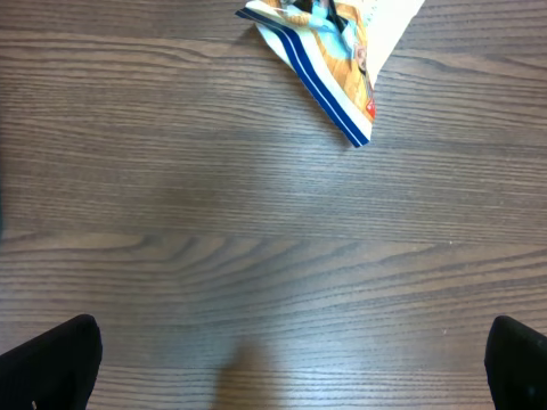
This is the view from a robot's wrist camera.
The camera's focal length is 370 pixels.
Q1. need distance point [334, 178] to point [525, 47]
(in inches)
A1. 8 in

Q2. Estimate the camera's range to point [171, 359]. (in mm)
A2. 332 mm

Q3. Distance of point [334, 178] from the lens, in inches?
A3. 12 in

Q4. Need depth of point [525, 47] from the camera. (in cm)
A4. 30 cm

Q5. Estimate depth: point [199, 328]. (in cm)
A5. 33 cm

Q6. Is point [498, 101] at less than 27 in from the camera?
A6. yes

